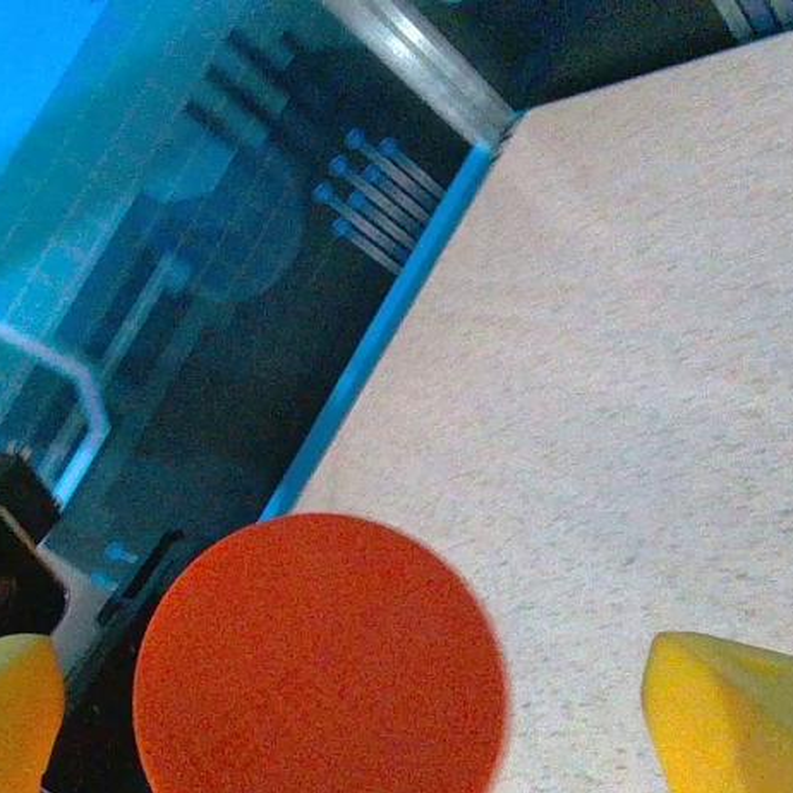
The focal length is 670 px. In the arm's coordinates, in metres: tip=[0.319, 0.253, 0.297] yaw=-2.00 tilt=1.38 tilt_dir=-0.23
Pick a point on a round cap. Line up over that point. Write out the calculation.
Round cap: at (318, 670)
Going straight down, the gripper lands at: (350, 668)
Error right in the picture ≈ 0.000 m
Error up in the picture ≈ -0.001 m
Picture right, in the arm's axes = (cos(yaw), sin(yaw)) = (cos(-2.00), sin(-2.00)) = (-0.416, -0.909)
Picture up, in the arm's axes = (-sin(yaw), cos(yaw)) = (0.909, -0.416)
Move = error right × picture right + error up × picture up = 0.000 × (-0.416, -0.909) + (-0.001) × (0.909, -0.416) = (-0.001, 0.000) m
Goal = tip + move = (0.319, 0.253) + (-0.001, 0.000) = (0.318, 0.253) m
Distance to move = √((-0.001)² + 0.000²) = 0.001 m
Lined up before the move (within 0.02 m)? 0.001 < 0.02, so yes
